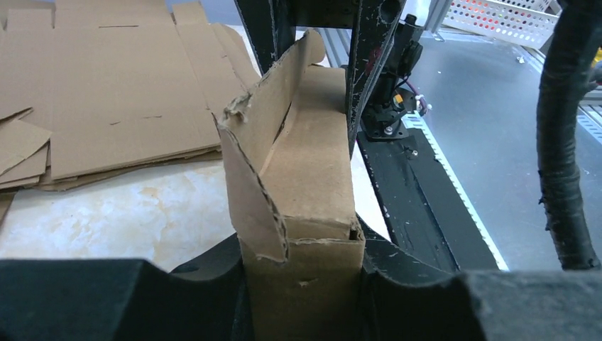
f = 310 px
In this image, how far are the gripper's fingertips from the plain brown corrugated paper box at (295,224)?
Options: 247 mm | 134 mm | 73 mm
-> 73 mm
